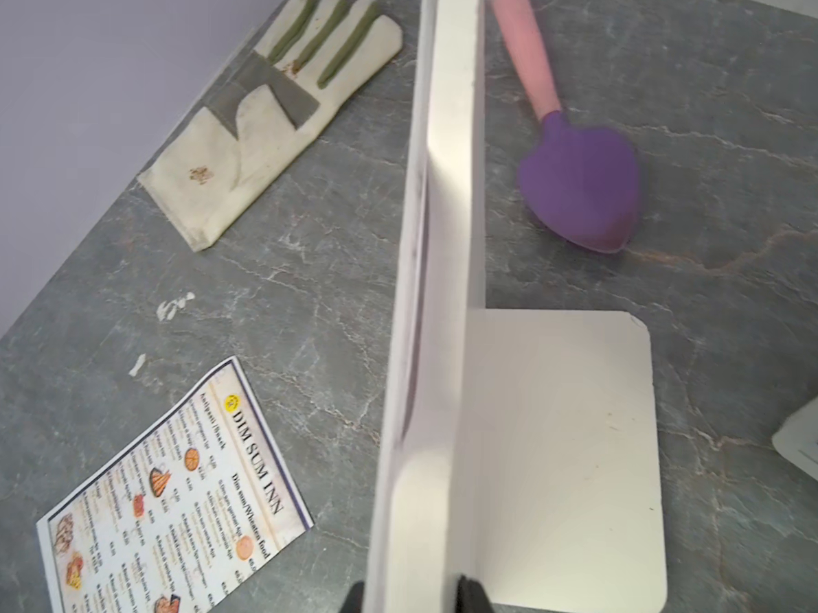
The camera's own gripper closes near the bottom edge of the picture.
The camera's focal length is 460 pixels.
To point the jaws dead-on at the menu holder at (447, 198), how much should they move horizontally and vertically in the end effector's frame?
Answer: Go 0.006m to the right and 0.074m up.
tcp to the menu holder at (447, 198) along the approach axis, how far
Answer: 0.020m from the fingertips.
